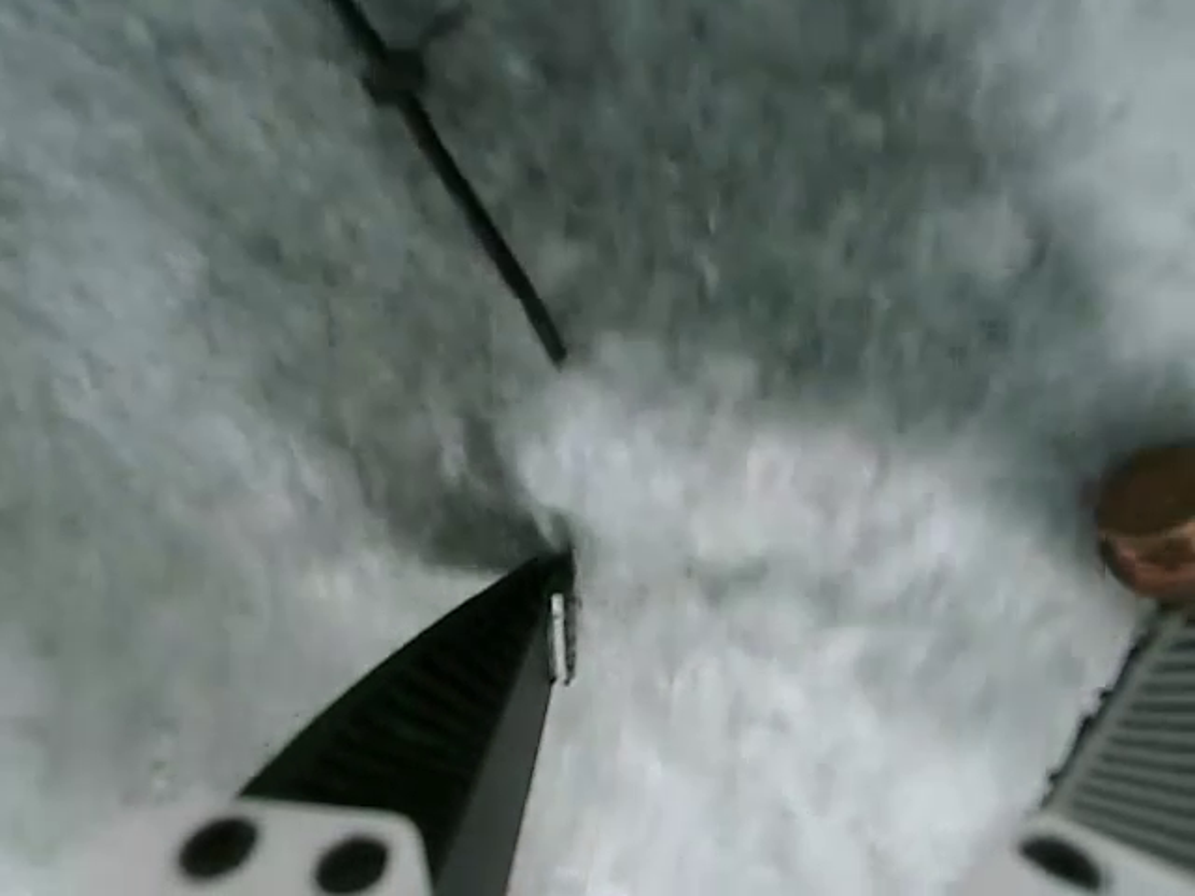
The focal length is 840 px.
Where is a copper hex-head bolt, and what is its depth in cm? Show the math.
Pixel: (1147, 495)
Endpoints: (1145, 450), (1145, 594)
Apparent size = 594 - 450 = 144 px
Actual size ≈ 2.0 cm
Depth = focal length · actual size / apparent size = 840 · 2.0 / 144 = 11.7 cm
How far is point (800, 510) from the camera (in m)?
0.123
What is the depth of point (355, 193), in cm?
10.9
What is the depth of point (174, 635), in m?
0.137
